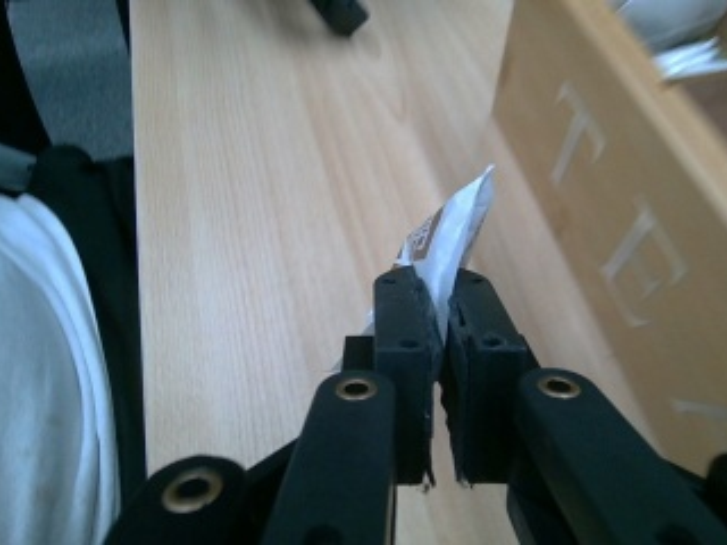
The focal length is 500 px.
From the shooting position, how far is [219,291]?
0.193 m

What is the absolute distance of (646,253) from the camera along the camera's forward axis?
0.140 m

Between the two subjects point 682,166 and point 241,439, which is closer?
point 682,166

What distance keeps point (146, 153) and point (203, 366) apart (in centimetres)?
11.4

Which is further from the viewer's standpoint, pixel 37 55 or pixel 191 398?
pixel 37 55

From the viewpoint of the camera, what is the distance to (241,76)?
259 millimetres

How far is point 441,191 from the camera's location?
0.211 meters

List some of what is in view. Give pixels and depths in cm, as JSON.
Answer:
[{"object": "sachet", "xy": [457, 225], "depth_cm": 11.0}]

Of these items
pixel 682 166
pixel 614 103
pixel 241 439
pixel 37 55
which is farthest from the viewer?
pixel 37 55

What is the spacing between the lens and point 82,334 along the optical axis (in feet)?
0.708

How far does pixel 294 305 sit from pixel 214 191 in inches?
2.72

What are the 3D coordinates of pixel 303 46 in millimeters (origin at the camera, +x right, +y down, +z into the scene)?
(-32, -123, 269)

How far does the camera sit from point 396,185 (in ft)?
0.705

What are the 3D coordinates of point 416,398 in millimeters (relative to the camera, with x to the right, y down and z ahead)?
(8, 19, 74)

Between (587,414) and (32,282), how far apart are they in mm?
234

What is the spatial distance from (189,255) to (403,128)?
0.367 feet

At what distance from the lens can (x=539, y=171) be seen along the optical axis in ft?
0.647

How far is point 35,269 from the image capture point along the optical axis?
23.2 centimetres
